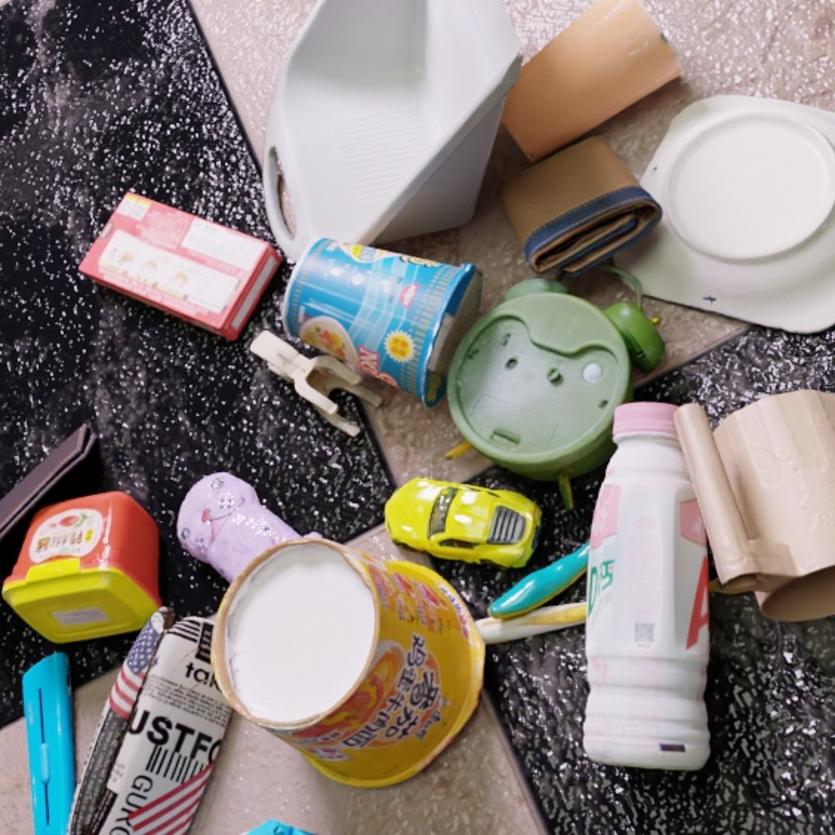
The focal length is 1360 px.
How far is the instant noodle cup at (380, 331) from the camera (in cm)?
89.4
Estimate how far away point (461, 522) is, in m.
0.84
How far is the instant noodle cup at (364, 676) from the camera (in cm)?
79.7
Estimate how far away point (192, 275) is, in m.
1.03
